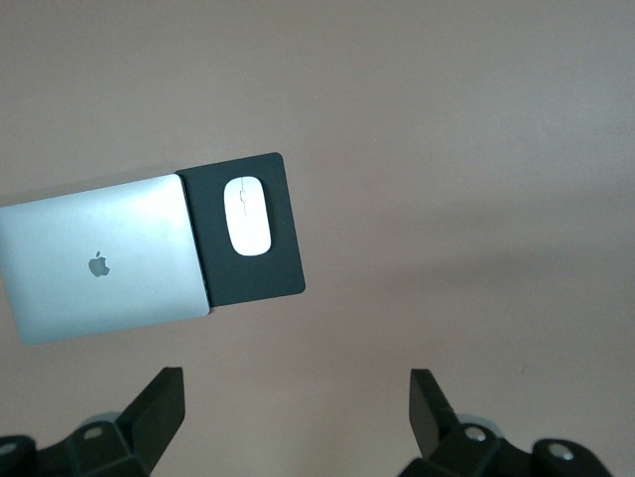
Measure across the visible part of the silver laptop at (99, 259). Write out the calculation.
Physical span ≈ 20.9 cm
Endpoints: (86, 192), (113, 329)
Span in pixels = √((113 − 86)² + (329 − 192)²) = 140 px
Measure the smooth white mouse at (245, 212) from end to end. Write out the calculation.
Physical span ≈ 11.4 cm
Endpoints: (240, 177), (253, 255)
Span in pixels = √((253 − 240)² + (255 − 177)²) = 79 px
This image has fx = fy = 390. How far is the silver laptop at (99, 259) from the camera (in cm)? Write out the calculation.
Depth = focal length × physical span ÷ span in pixels = 390 × 20.9 ÷ 140 = 58.2 cm
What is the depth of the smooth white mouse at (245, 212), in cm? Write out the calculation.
Depth = focal length × physical span ÷ span in pixels = 390 × 11.4 ÷ 79 = 56.3 cm
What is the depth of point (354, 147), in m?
0.543
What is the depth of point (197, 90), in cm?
53.9
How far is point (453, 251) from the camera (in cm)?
55.8
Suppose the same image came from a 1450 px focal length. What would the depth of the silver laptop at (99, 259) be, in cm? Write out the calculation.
Depth = focal length × physical span ÷ span in pixels = 1450 × 20.9 ÷ 140 = 216.5 cm
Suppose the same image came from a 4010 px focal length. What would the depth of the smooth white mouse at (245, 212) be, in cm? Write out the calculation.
Depth = focal length × physical span ÷ span in pixels = 4010 × 11.4 ÷ 79 = 578.7 cm
